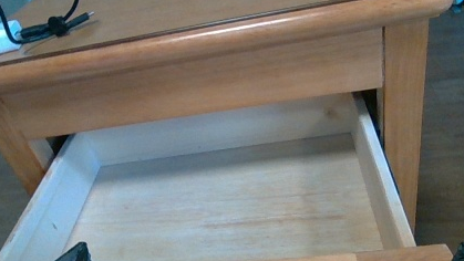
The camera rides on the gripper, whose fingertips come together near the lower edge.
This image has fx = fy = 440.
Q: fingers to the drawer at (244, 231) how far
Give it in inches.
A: 14.1in.
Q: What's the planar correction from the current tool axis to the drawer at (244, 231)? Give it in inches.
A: Right by 0.4in / down by 8.9in.
